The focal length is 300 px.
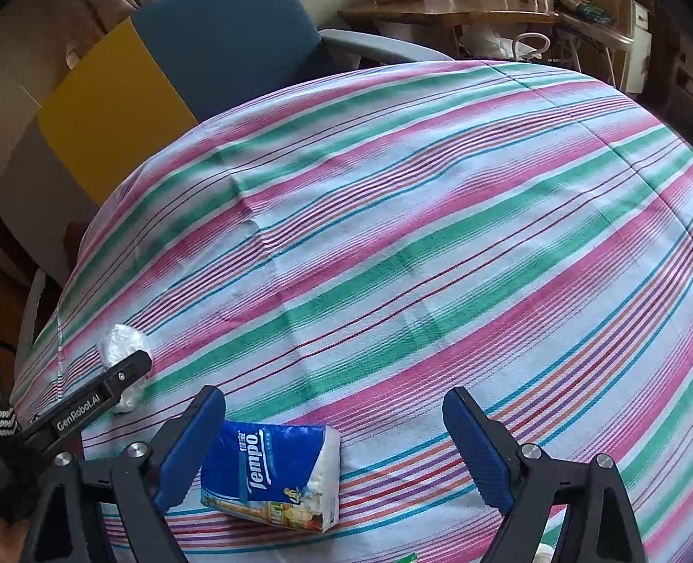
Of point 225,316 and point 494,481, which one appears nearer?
point 494,481

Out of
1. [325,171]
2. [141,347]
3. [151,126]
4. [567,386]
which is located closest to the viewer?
[567,386]

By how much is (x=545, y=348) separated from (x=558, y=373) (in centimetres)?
1.6

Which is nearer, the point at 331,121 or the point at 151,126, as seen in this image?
the point at 331,121

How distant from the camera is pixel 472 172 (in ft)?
0.633

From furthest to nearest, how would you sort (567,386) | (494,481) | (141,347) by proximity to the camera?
1. (141,347)
2. (567,386)
3. (494,481)

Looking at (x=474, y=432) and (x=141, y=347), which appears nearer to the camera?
(x=474, y=432)

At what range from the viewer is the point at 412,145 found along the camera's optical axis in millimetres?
223

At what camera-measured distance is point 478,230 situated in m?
0.171

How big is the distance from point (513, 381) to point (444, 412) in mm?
47

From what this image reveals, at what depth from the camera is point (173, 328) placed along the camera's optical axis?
0.668 ft

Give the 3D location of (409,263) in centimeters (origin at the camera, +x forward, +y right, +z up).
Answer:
(17.3, 3.8, 1.1)

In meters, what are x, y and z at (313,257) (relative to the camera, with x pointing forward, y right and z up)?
(0.195, -0.022, 0.016)

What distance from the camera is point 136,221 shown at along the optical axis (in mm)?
239

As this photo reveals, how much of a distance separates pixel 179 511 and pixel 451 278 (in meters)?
0.234

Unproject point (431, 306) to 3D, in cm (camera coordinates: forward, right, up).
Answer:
(15.7, 4.7, -1.3)

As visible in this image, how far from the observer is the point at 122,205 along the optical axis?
0.785 feet

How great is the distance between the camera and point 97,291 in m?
0.255

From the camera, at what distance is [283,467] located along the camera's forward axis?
0.108 m

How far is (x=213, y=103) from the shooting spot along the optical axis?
22.57 inches

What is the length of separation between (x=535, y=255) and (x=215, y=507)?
9.03 inches

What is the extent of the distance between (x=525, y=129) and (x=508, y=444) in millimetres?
258

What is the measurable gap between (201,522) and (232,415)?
0.081m
